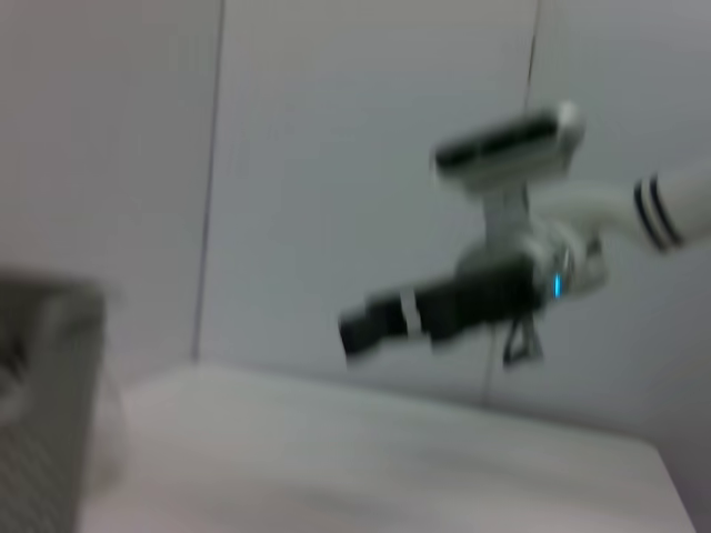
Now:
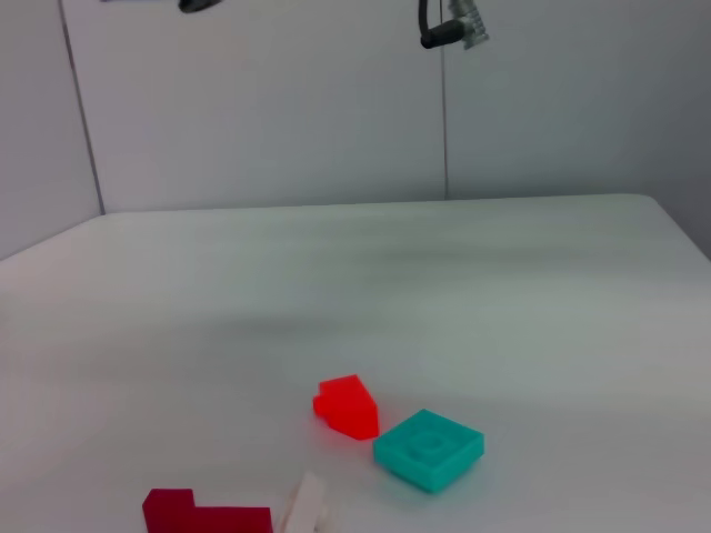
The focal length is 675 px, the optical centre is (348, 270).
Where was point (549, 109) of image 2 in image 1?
[580, 353]
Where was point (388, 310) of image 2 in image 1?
[432, 508]
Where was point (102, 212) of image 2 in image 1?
[196, 353]
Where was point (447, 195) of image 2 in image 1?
[483, 403]
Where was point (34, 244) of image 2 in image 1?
[142, 373]
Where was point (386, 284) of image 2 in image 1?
[430, 483]
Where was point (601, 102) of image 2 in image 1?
[624, 358]
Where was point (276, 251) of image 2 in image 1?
[341, 427]
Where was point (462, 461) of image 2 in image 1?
out of view
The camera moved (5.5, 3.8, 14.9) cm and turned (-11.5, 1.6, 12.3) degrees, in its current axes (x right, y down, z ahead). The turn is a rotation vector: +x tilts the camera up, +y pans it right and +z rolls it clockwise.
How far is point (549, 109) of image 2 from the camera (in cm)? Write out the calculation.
Match in image 1: (580, 353)
Lens distortion: small
With the camera's turn undone = (580, 353) rotated by (11.5, -1.6, -12.3) degrees = (558, 169)
Parallax in y = 169 − 109 = 60 px
Pixels from centre = 169 − 270 = -101 px
Depth = (focal length × move down − pixels from centre × move ahead) ÷ parallax = (675 × 3.8 − (-101) × 14.9) ÷ 60 = (2565 − (-1504.9)) ÷ 60 = 4069.9 ÷ 60 = 67.8 cm
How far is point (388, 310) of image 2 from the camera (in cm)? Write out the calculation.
Match in image 1: (432, 508)
Lens distortion: small
With the camera's turn undone = (432, 508) rotated by (11.5, -1.6, -12.3) degrees = (442, 344)
Parallax in x = 442 − 388 = 54 px
Pixels from centre = 442 − 348 = 94 px
Depth = (focal length × move right − pixels from centre × move ahead) ÷ parallax = (675 × 5.5 − 94 × 14.9) ÷ 54 = (3712.5 − 1400.6) ÷ 54 = 2311.9 ÷ 54 = 42.8 cm
